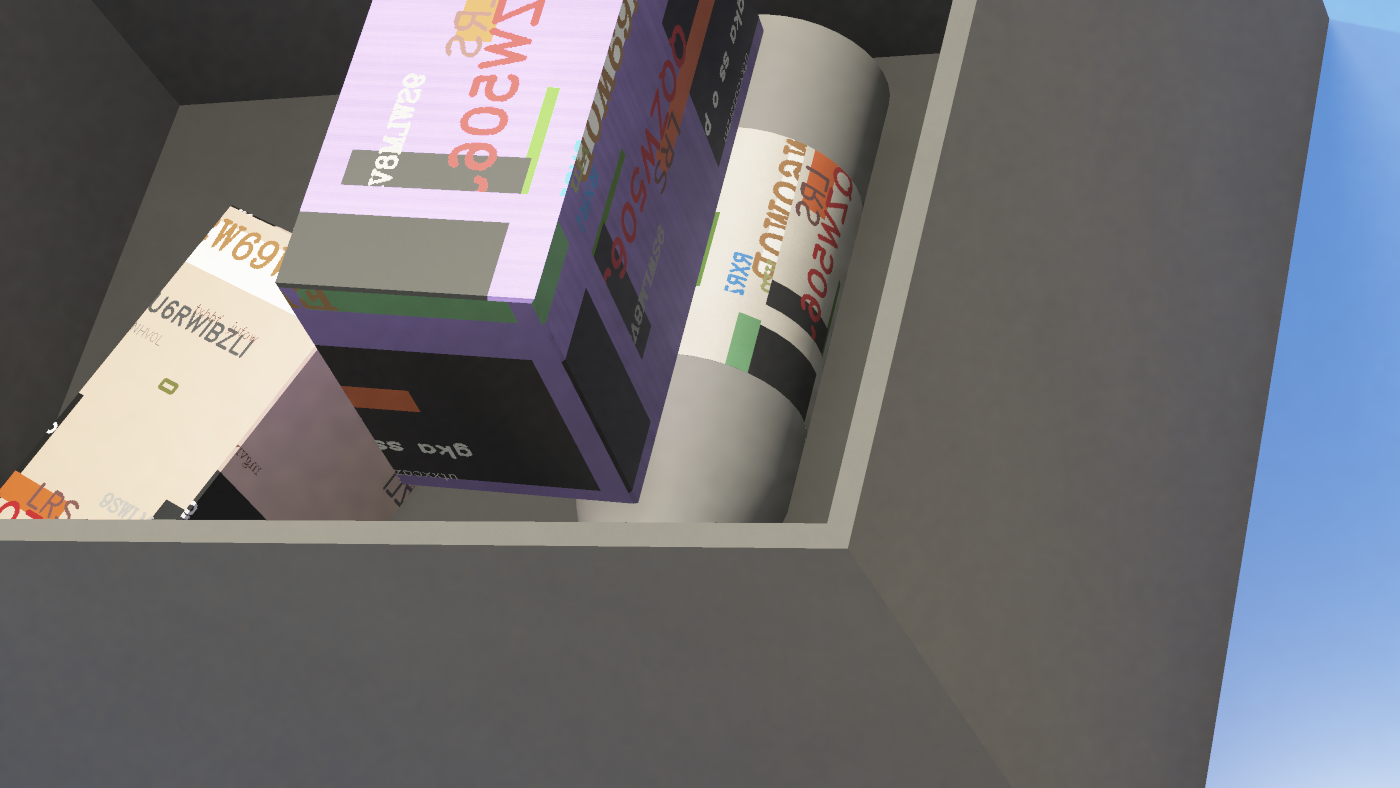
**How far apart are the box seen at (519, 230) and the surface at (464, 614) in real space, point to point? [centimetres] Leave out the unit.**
13.1

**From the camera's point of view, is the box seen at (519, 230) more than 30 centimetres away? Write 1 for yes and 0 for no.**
1

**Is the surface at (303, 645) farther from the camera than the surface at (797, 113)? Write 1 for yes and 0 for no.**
0

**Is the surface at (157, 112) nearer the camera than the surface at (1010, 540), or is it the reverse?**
surface at (1010, 540)

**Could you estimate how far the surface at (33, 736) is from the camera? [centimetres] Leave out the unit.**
72.8

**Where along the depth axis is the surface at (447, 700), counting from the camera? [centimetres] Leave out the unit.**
65.0

